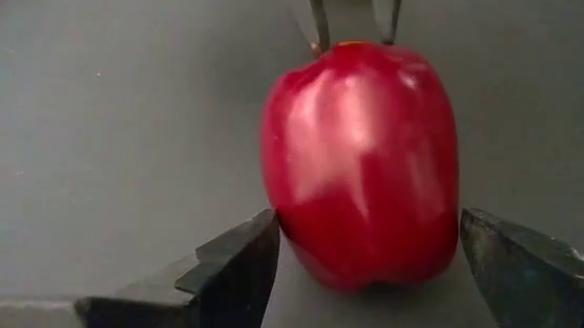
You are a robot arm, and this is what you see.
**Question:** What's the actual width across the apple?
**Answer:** Approximately 6 cm

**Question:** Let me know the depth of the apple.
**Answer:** Approximately 10 cm

